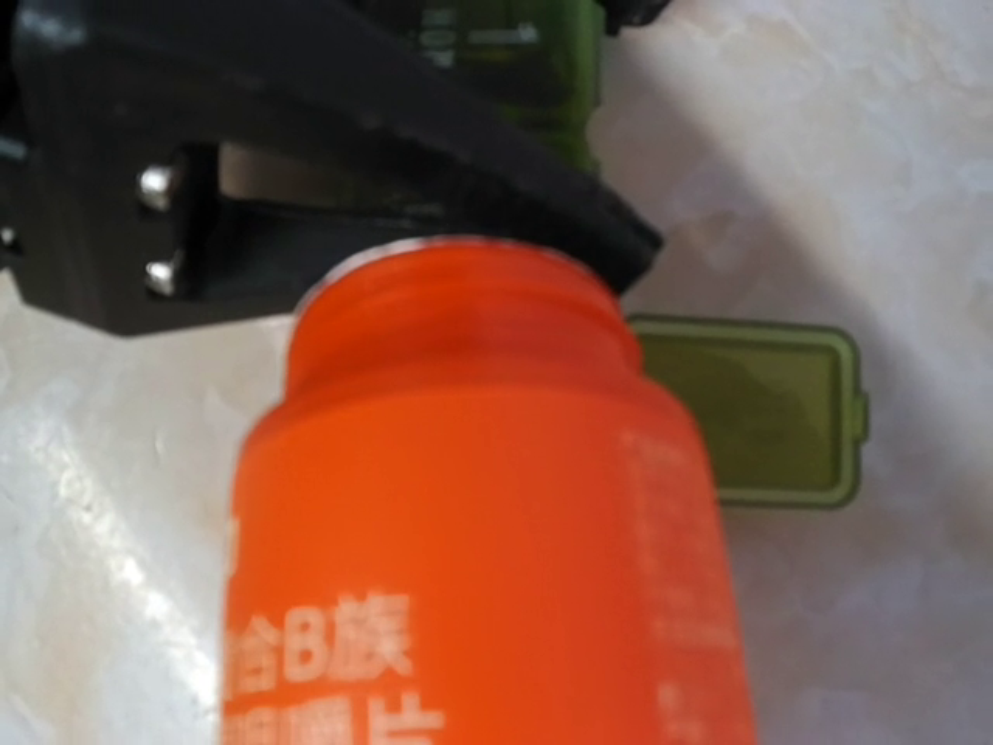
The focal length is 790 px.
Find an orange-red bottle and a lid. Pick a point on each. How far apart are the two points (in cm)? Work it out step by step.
Orange-red bottle: pixel (481, 559), depth ≈ 5.6 cm
Lid: pixel (773, 395), depth ≈ 11.9 cm
Difference across the image ≈ 4.6 cm
Depth difference = 11.9 - 5.6 = 6.3 cm
Straight-line distance = √(difference across the image² + depth difference²) = √(4.6² + 6.3²) = 7.8 cm
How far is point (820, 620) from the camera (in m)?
0.130
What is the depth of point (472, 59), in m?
0.125
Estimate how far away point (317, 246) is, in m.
0.111
